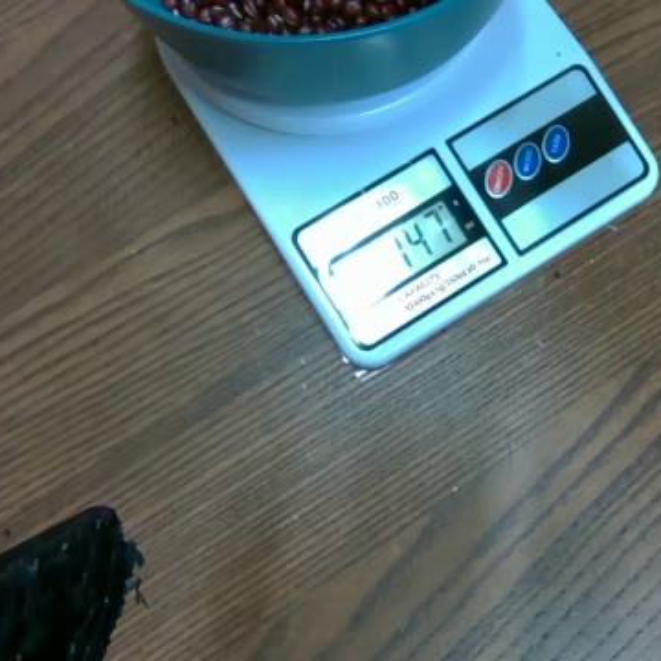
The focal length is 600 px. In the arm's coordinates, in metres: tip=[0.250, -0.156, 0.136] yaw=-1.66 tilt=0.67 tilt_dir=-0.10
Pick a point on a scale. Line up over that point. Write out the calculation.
Scale: pixel (425, 186)
Spot straight below the gripper: (414, 494)
Gap right in the picture ~ 0.002 m
Gap up in the picture ~ 0.121 m
Picture right, in the arm's axes = (cos(yaw), sin(yaw)) = (cos(-1.66), sin(-1.66)) = (-0.089, -0.996)
Picture up, in the arm's axes = (-sin(yaw), cos(yaw)) = (0.996, -0.089)
Move = gap right * picture right + gap up * picture up = 0.002 * (-0.089, -0.996) + 0.121 * (0.996, -0.089) = (0.120, -0.013) m
New position = tip + move = (0.250, -0.156) + (0.120, -0.013) = (0.370, -0.169) m
Length of the move = sqrt(0.120**2 + (-0.013)**2) = 0.121 m
Lined up to begin with (within 0.02 m)? 0.121 >= 0.02, so no
